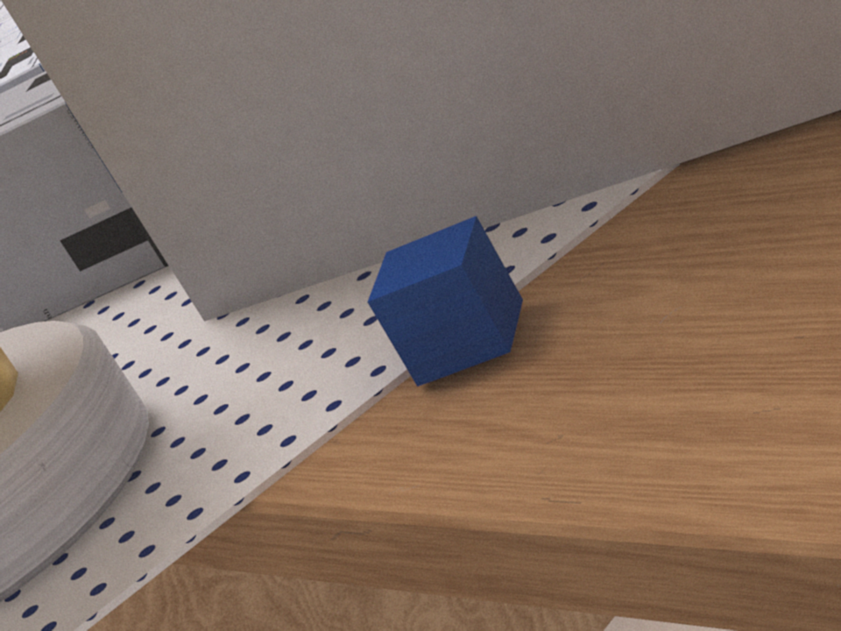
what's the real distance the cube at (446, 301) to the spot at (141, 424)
12.0 centimeters.
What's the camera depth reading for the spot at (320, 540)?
52.1 centimeters.
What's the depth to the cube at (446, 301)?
52.5 centimeters.
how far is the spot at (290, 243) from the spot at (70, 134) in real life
12.0 centimeters.
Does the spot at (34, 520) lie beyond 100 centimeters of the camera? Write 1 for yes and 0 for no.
0
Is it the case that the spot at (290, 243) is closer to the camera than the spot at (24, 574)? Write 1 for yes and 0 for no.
0
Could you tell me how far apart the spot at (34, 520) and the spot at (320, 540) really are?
8.7 centimeters.
